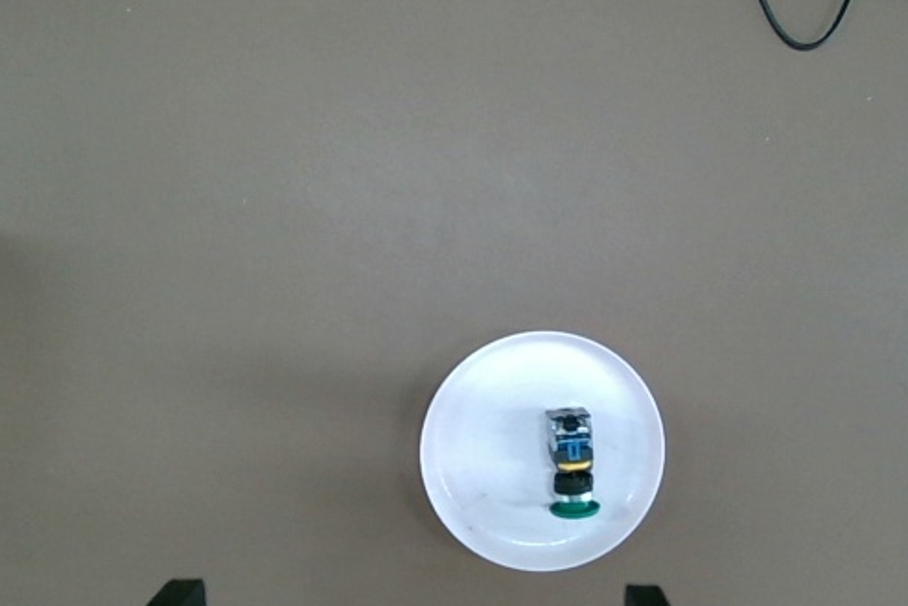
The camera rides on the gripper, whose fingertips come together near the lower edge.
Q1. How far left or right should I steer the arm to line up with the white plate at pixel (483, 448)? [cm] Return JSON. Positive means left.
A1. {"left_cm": -2.6}

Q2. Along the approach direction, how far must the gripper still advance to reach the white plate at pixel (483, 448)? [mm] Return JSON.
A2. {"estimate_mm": 380}

